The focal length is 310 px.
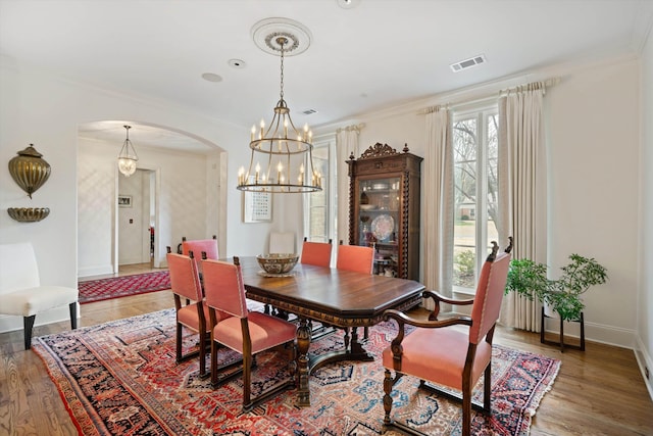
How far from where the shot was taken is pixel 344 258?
3.22 metres

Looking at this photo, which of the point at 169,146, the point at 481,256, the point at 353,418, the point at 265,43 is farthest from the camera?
the point at 169,146

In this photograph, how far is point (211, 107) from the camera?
449 centimetres

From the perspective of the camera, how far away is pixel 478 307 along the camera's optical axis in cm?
156

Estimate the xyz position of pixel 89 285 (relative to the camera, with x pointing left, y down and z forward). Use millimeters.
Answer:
(4089, 1161, 5277)

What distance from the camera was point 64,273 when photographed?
3.60 meters

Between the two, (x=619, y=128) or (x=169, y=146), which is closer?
(x=619, y=128)

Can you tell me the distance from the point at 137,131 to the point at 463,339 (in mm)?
6190

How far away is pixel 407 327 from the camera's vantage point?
3.42 metres

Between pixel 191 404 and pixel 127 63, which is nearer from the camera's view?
pixel 191 404

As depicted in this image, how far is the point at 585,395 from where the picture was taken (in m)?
2.15

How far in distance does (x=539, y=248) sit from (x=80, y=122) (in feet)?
17.8

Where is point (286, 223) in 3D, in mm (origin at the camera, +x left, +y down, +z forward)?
(783, 99, 5945)

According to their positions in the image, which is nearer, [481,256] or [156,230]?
[481,256]

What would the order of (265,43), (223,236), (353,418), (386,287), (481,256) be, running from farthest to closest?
(223,236) > (481,256) > (265,43) > (386,287) > (353,418)

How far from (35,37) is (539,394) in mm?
5029

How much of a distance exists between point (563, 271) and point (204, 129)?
16.6ft

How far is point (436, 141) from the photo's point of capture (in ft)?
13.0

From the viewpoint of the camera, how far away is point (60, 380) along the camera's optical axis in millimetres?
2293

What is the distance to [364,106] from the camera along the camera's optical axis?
440cm

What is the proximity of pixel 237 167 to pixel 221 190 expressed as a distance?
1.53 feet

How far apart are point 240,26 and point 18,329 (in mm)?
3907

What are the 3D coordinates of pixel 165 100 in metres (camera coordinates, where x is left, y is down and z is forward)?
(2.21, -1.62, 4.22)
